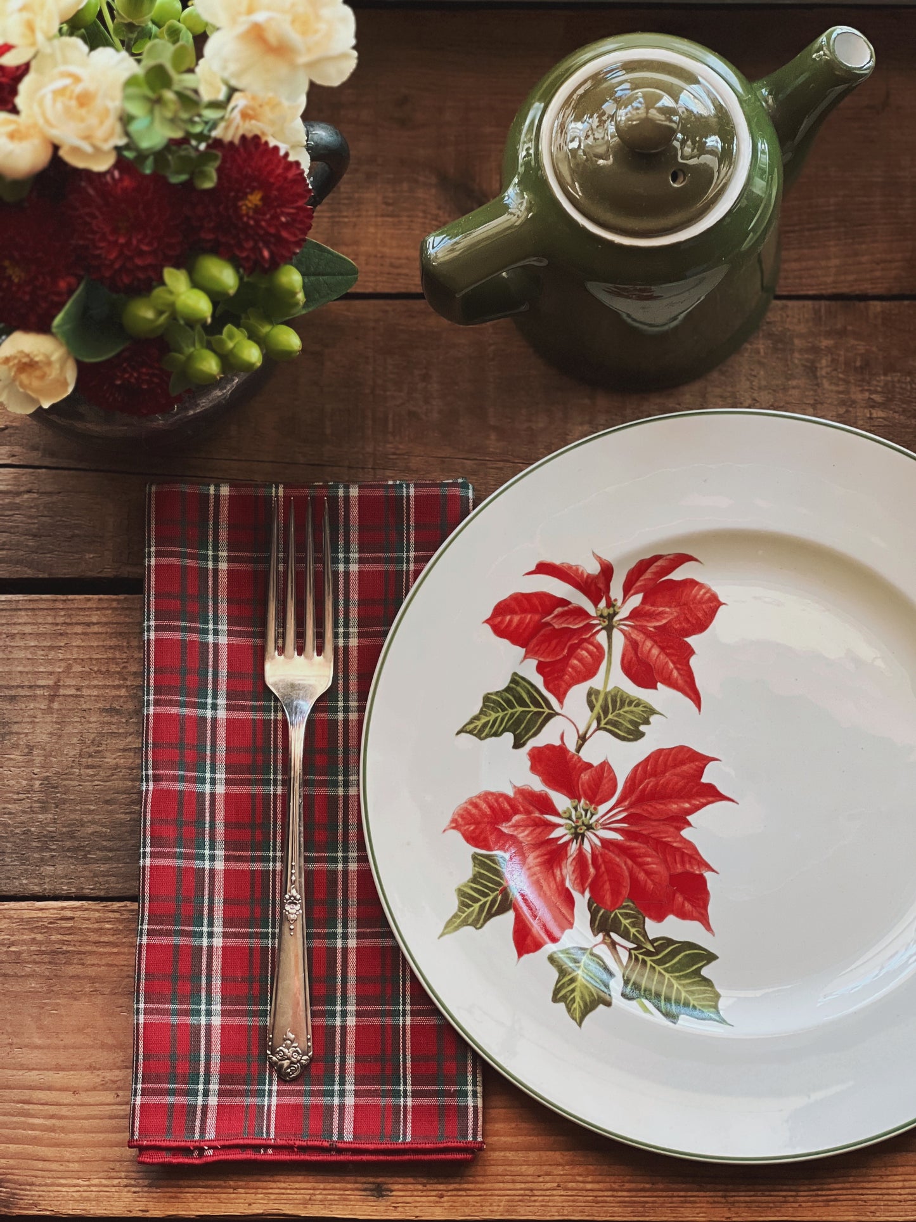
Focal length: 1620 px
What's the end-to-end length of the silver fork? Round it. I'd guess 19 centimeters.
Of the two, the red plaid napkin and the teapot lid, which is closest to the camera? The teapot lid is closest.
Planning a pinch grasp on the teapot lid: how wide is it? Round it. 6 centimeters, roughly.
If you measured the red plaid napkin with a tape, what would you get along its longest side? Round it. Looks like 23 centimeters.
